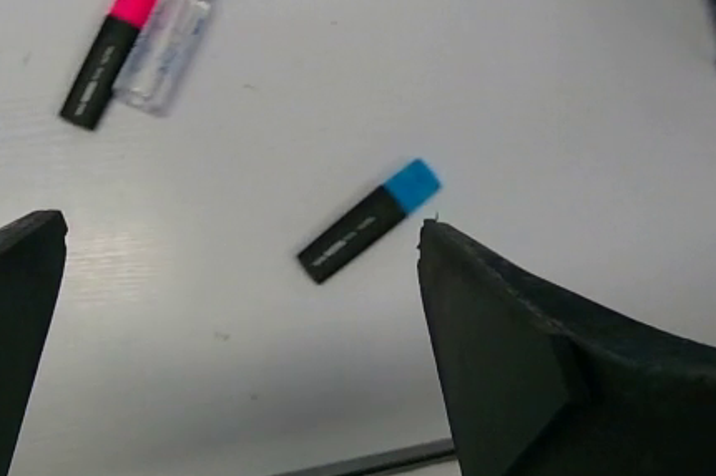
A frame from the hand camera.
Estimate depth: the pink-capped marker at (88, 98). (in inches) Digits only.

15.6

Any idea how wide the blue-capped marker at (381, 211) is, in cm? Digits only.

2.6

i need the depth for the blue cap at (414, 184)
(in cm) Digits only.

42.0

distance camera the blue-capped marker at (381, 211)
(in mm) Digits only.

410

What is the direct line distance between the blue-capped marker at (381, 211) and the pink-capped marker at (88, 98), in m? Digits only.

0.193

